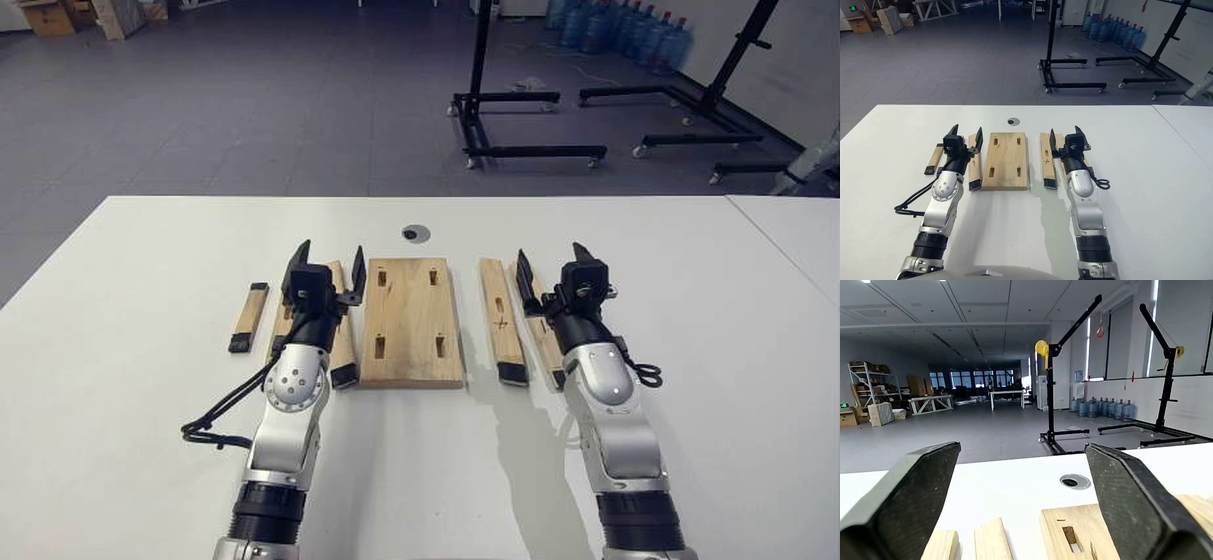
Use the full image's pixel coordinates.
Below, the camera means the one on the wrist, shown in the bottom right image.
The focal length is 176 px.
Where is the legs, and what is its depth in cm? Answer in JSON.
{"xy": [995, 539], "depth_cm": 20.4}
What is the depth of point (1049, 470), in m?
0.402
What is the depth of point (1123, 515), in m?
0.062
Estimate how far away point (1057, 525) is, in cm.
21.2
